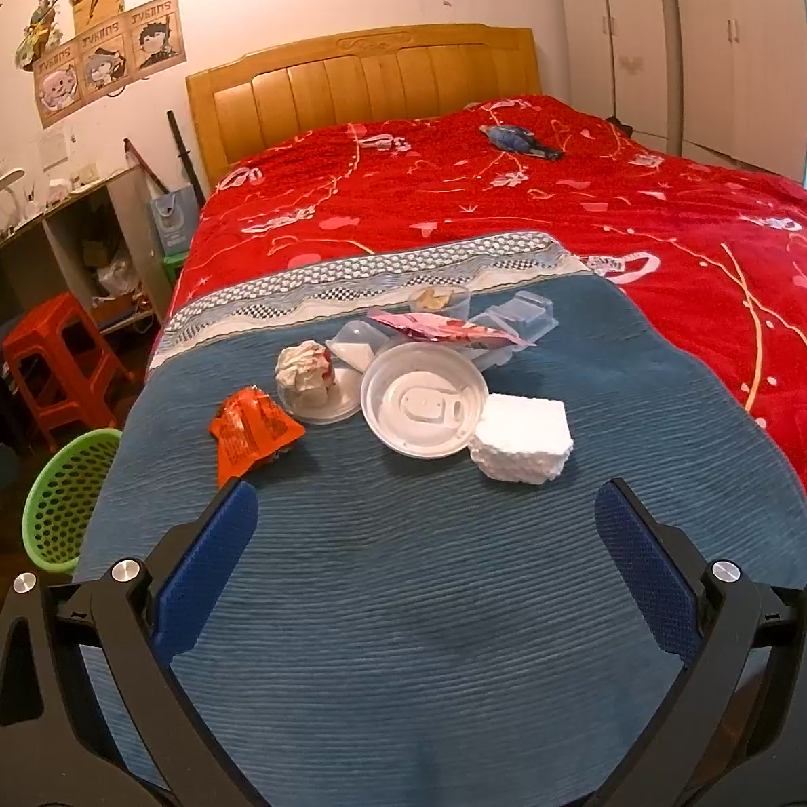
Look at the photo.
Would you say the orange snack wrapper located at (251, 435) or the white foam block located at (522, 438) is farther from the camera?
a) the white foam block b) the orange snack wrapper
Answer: b
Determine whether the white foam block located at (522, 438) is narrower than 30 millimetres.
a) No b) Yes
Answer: a
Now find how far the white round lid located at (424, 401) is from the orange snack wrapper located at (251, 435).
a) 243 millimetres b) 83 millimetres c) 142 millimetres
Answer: c
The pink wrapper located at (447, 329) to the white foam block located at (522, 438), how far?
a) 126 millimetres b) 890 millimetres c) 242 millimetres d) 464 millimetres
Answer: a
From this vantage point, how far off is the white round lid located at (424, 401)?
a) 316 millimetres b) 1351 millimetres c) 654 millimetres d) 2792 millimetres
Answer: a
